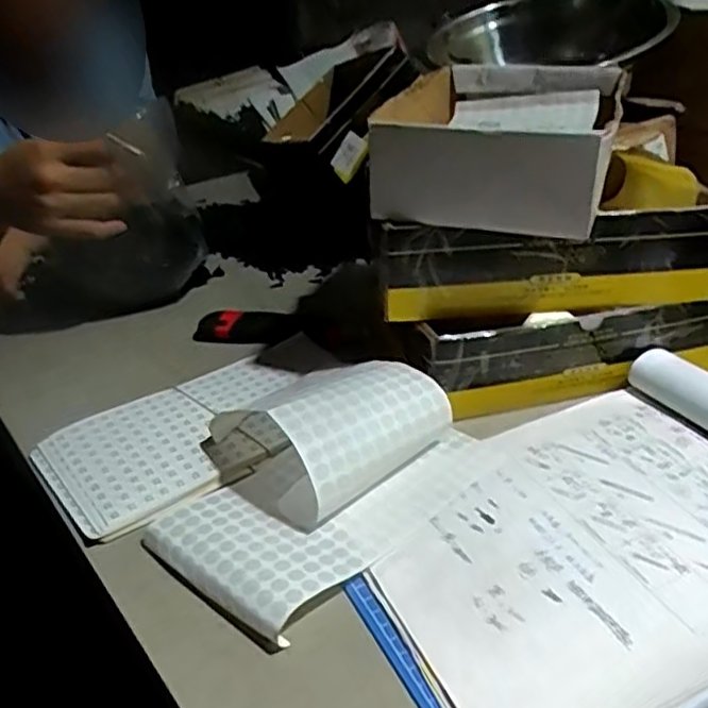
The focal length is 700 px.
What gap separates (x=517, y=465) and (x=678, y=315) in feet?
0.591

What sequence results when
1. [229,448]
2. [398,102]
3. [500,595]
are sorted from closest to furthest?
[500,595] < [229,448] < [398,102]

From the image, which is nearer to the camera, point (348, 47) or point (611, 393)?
point (611, 393)

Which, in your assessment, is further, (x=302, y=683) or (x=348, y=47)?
(x=348, y=47)

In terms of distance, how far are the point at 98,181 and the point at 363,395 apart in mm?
300

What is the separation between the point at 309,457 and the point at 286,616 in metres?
0.094

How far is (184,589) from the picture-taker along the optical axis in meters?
0.415

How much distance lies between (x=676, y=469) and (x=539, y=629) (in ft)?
0.541

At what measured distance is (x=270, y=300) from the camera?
0.731 m

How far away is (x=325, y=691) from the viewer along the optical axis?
1.147ft

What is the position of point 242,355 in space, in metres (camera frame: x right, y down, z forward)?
(-0.101, 0.001, 0.637)

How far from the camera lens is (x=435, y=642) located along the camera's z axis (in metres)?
0.366

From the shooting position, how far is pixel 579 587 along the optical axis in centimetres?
39.3

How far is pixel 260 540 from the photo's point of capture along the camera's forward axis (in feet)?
1.379

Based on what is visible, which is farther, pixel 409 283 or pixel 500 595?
pixel 409 283

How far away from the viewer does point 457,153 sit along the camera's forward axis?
0.456 m

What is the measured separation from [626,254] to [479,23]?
38.6 centimetres

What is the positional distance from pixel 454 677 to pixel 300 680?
0.078 m

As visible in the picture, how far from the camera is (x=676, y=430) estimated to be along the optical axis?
50.0 cm

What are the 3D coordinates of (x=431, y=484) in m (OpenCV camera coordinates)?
(0.052, 0.087, 0.470)

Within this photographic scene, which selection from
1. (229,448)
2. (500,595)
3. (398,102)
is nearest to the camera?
(500,595)

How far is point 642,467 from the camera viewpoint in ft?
1.552

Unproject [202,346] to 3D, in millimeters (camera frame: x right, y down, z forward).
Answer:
(-142, -7, 660)
